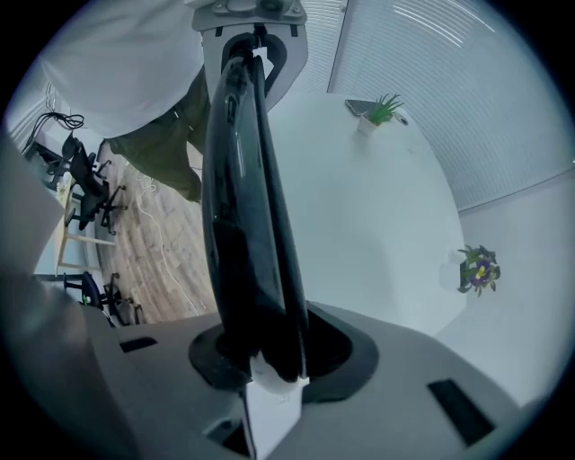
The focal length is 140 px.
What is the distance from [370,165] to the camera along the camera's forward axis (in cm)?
24.7

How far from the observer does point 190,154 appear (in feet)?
3.53

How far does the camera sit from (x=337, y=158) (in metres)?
0.25

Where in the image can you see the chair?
(85,184)

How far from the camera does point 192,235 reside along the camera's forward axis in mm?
1019

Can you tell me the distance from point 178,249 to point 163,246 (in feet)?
0.69

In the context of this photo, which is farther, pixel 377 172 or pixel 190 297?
pixel 190 297

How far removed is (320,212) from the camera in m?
0.23

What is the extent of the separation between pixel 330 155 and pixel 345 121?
13.7 cm

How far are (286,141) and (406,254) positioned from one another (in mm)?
344

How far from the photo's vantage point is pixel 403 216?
231 mm

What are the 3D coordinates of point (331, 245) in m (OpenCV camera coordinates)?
(0.076, 0.017, 0.225)

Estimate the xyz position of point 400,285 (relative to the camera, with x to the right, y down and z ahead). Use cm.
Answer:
(22.2, 9.8, 21.3)

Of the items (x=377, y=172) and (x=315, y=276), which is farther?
(x=377, y=172)

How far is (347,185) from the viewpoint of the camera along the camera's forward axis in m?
0.24

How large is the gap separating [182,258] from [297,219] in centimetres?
121.7

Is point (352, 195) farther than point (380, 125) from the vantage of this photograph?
No

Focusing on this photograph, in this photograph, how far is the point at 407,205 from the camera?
0.23 meters
